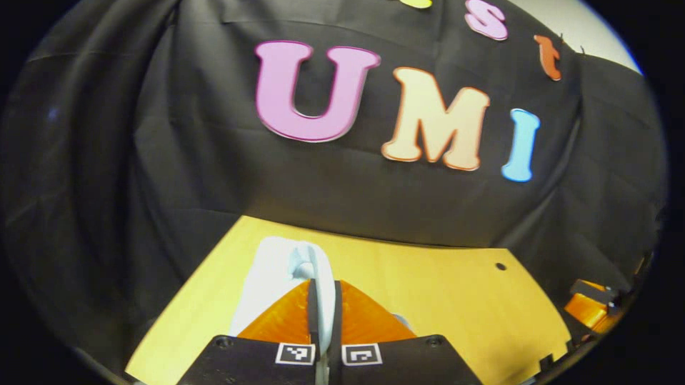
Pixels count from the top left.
Length of the straight line joining the surface at (366, 243) and the surface at (455, 186)? Give it in centimeters.

37.7

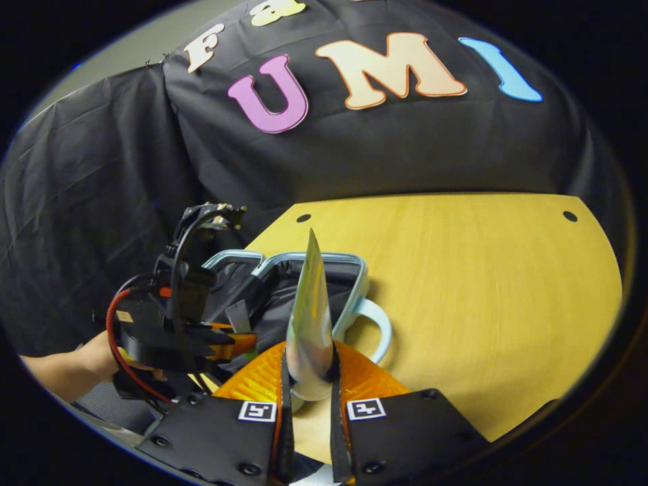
Length of the straight line joining the surface at (355, 121) and the surface at (331, 112)? Give it in centimeters.

8.1

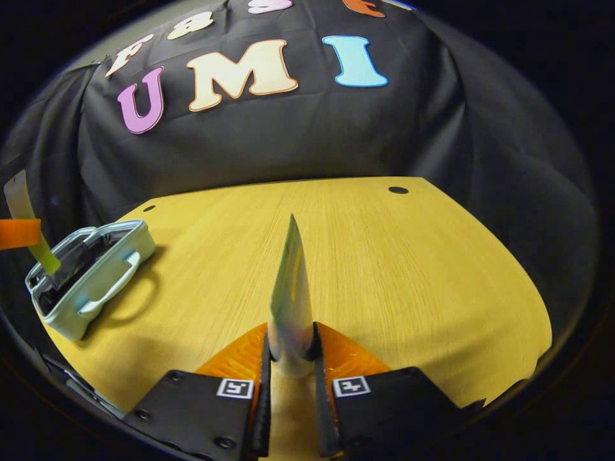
Length of the straight line joining the bare counter at (393, 256) and the surface at (343, 195)? Give it in centimeters.

26.9

